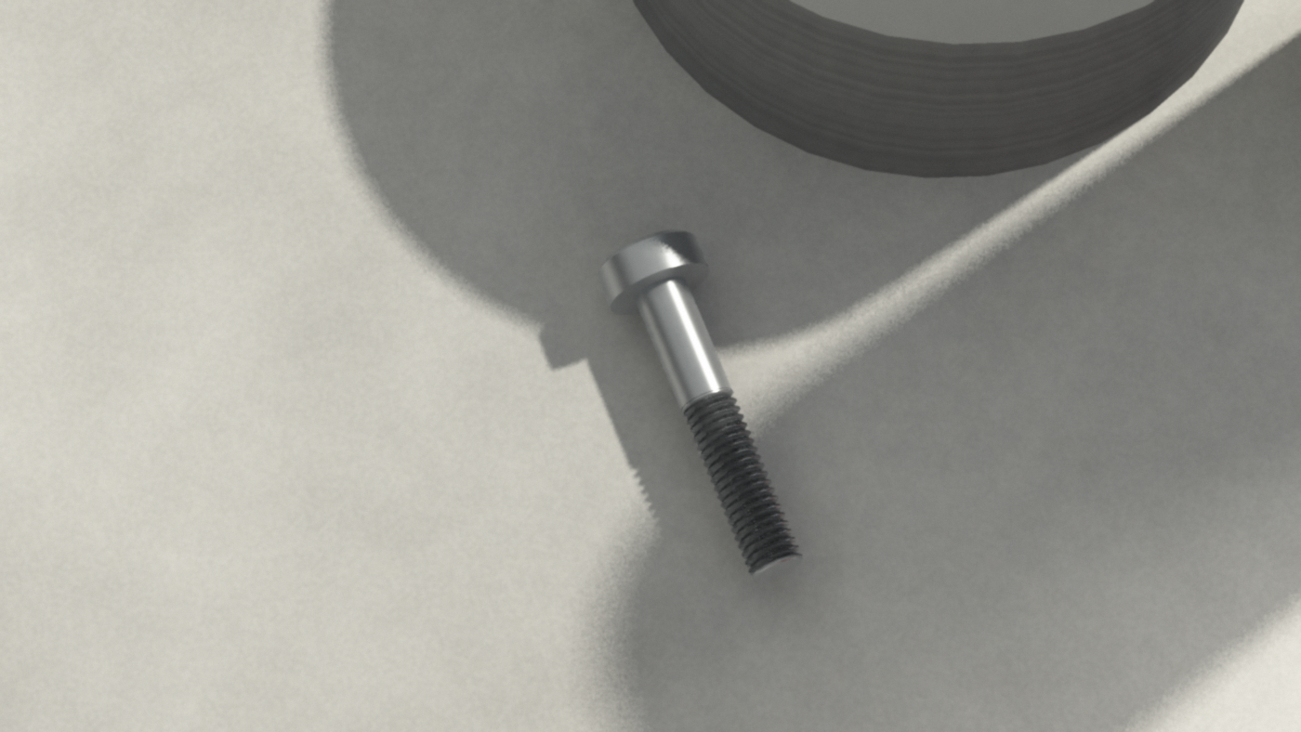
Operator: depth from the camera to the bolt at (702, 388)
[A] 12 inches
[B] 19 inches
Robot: [B]
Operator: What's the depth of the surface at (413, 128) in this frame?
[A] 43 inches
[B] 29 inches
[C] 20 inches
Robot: [C]
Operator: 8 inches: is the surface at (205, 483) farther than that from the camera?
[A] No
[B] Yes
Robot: [B]
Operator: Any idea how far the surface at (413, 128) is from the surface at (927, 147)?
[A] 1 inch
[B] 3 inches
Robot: [B]
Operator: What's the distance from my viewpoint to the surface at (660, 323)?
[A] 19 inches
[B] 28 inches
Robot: [A]
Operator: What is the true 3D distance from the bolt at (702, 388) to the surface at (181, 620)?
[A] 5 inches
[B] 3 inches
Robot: [B]
